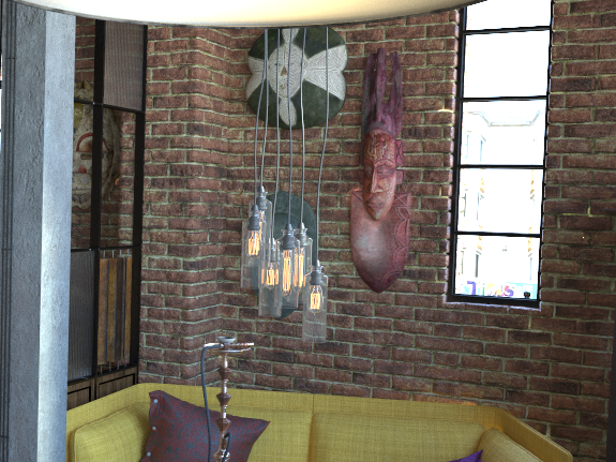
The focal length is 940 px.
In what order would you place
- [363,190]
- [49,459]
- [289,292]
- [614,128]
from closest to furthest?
1. [289,292]
2. [49,459]
3. [614,128]
4. [363,190]

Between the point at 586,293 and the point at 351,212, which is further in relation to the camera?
the point at 351,212

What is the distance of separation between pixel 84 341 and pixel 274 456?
101 cm

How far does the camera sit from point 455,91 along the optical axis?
4547 millimetres

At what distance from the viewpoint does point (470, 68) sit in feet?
15.0

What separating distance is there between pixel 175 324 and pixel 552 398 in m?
1.74

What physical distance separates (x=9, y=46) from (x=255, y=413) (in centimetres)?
200

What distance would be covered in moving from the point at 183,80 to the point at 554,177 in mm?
1747

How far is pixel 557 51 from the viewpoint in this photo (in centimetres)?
433

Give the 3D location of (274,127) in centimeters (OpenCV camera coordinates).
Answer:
(-17, -52, 478)

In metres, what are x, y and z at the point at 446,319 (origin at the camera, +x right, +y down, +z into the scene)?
(0.63, 0.41, 4.51)

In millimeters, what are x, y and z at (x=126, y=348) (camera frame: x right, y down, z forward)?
(-887, 582, 4578)

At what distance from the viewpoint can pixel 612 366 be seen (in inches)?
155

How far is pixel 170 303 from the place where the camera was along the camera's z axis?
181 inches

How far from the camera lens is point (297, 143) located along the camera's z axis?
4.74 metres

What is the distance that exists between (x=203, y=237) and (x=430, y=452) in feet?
4.78

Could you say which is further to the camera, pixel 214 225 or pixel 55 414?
pixel 214 225

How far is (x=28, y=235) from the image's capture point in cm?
350

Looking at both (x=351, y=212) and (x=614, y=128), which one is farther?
(x=351, y=212)

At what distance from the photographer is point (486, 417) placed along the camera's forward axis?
4429 mm

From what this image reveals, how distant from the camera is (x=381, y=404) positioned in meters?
4.46

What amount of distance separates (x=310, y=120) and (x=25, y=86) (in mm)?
1573

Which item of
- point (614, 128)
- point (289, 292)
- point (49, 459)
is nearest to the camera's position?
point (289, 292)
